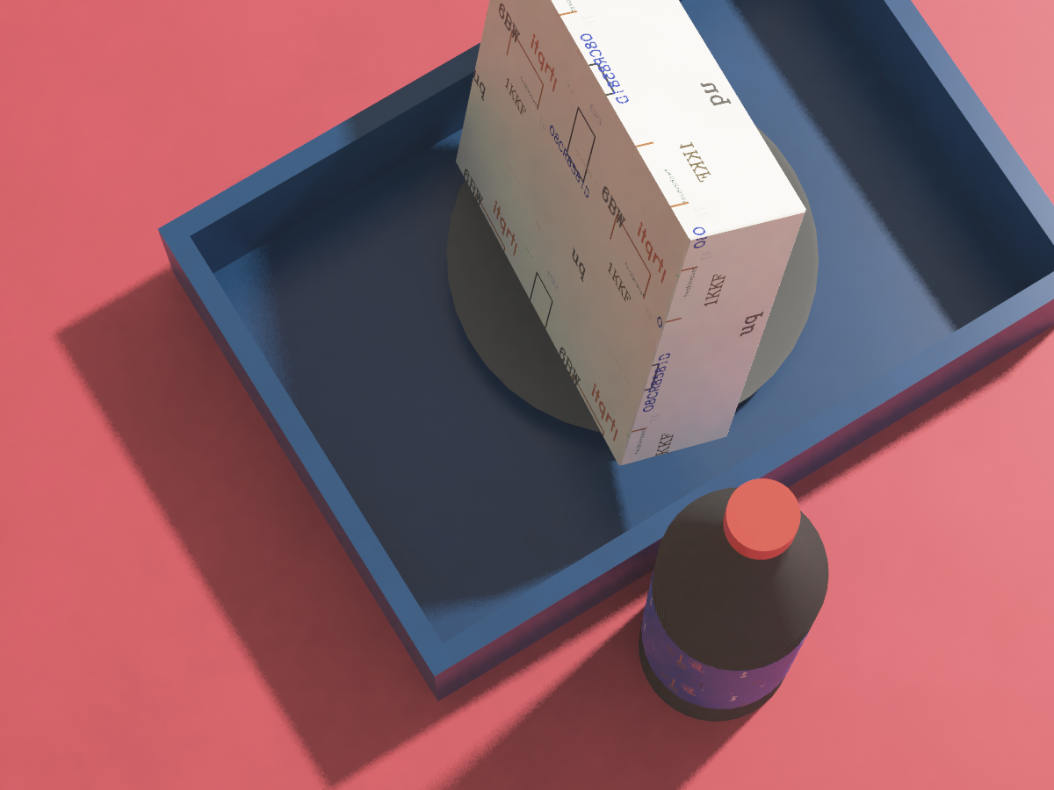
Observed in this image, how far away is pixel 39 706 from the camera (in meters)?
1.52

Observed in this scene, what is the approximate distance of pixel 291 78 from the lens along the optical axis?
5.262 feet

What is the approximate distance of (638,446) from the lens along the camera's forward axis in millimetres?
1450

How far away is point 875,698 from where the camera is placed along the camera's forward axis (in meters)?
1.52

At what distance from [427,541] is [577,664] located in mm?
97

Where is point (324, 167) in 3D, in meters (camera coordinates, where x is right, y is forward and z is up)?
(-0.100, 1.526, 0.113)

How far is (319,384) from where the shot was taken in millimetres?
1559

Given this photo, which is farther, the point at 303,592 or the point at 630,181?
the point at 303,592

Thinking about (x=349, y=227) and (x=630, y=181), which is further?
(x=349, y=227)

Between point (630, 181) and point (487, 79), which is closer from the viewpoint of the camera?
point (630, 181)

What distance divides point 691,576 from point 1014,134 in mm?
396

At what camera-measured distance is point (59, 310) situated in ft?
5.16

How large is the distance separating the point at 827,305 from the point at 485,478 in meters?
0.20

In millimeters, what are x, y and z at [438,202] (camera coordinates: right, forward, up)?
(-45, 1584, 99)

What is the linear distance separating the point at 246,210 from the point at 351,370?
10.3cm

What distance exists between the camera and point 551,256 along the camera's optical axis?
4.834ft

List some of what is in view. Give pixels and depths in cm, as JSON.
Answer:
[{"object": "bottle", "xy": [732, 600], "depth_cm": 130.8}]

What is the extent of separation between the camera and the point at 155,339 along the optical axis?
1568 mm
